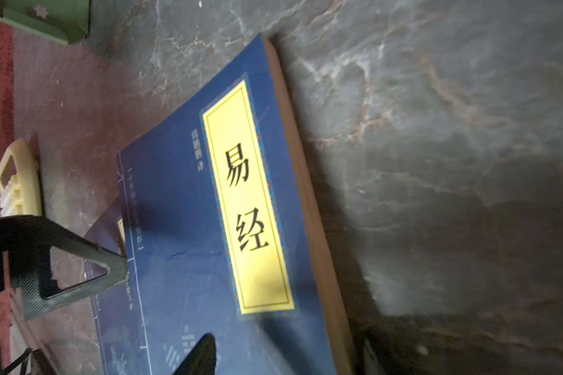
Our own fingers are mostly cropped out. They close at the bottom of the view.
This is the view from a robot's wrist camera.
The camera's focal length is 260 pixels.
In the wrist image, what vertical offset does the yellow label @ (247, 213) have from the end effector's pointing axis? 37 mm up.
sideways move needed to align with the blue book? 24 mm to the left.
In the wrist camera's image, what's the vertical gap between the blue book and the gripper's pointing direction? 10 mm up.
hmm, the yellow label @ (247, 213)... left of my hand or right? Left.
How far in the gripper's pointing direction does the yellow label @ (247, 213) lie beyond the fingertips? Around 34 mm.
Along the approach axis only, how far from the fingertips to the blue book? Around 28 mm.
